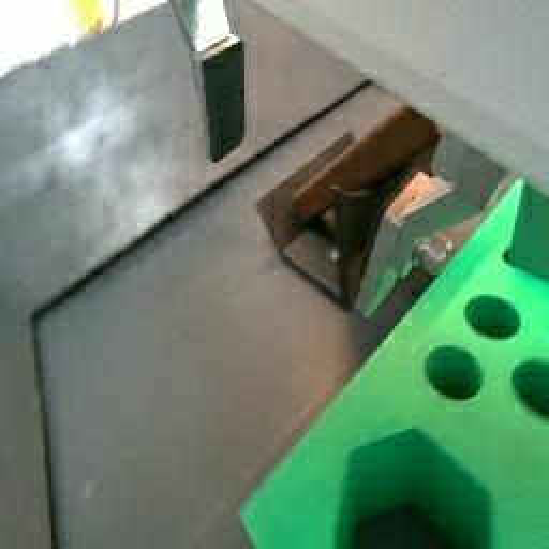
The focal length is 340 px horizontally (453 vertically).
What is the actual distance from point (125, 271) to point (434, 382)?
303mm

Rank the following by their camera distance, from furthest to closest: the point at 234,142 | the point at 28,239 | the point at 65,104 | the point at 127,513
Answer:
the point at 65,104
the point at 28,239
the point at 127,513
the point at 234,142

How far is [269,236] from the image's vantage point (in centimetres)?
32.6

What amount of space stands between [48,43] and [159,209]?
0.238 metres

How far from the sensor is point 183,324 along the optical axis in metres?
0.279

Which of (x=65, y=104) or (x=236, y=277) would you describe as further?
(x=65, y=104)

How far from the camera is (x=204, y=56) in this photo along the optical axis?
0.142 m

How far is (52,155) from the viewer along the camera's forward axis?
363 mm

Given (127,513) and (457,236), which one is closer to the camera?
(127,513)

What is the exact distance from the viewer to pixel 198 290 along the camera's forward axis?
0.989 ft

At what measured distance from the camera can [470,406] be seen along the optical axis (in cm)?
13.1

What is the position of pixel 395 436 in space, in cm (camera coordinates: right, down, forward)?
(5.1, 4.8, 13.2)

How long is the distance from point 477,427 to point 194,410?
16.4cm

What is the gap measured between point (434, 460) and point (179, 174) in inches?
13.55

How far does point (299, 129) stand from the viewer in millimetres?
460

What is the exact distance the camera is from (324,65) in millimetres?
486

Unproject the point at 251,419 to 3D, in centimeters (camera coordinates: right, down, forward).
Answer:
(-1.0, 6.7, 21.0)

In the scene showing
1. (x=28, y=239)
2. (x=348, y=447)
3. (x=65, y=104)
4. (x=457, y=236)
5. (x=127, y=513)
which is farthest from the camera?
(x=65, y=104)

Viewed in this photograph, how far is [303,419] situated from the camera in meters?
0.202

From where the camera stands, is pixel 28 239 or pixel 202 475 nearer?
pixel 202 475

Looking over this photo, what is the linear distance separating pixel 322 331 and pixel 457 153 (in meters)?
0.160

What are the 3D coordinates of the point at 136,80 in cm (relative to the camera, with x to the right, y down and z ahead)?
(-16.0, -17.9, 40.4)

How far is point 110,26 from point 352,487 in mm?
465
